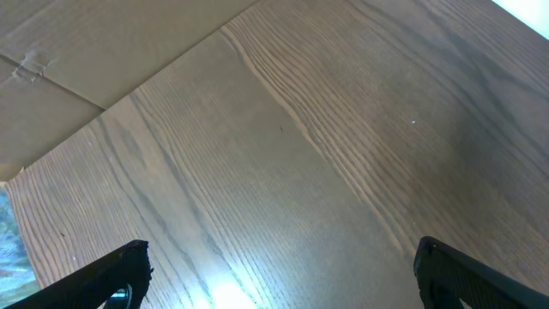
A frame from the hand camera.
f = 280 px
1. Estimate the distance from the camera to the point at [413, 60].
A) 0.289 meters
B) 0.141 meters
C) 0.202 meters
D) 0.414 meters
D)
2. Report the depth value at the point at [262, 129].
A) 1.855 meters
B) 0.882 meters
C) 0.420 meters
C)
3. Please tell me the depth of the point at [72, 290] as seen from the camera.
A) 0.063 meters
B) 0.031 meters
A)
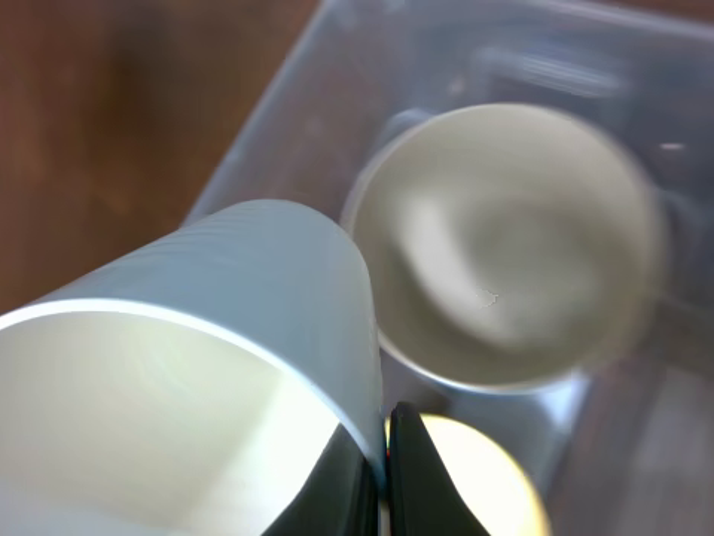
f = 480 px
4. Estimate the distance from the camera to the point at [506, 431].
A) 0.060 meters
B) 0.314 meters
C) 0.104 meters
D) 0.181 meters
B)
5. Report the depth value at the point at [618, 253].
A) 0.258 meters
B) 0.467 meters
A)
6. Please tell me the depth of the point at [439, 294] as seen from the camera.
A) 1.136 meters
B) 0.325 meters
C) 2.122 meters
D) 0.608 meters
B)
